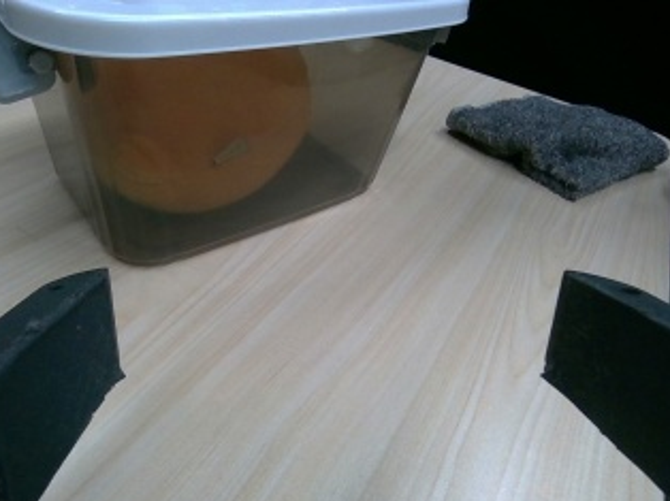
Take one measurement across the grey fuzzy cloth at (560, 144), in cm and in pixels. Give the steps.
Real size: about 16.7 cm
Endpoints: (458, 106), (637, 174)
Size in the image = sqrt((637 - 458)^2 + (174 - 106)^2) = 191 px
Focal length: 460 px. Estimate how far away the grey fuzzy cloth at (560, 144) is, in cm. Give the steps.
Distance = focal length * real size / size in the image = 460 * 16.7 / 191 = 40.2 cm
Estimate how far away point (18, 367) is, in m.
0.06
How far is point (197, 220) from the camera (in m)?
0.25
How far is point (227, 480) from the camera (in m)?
0.18
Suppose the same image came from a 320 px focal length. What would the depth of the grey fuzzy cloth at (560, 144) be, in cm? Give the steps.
Distance = focal length * real size / size in the image = 320 * 16.7 / 191 = 28.0 cm
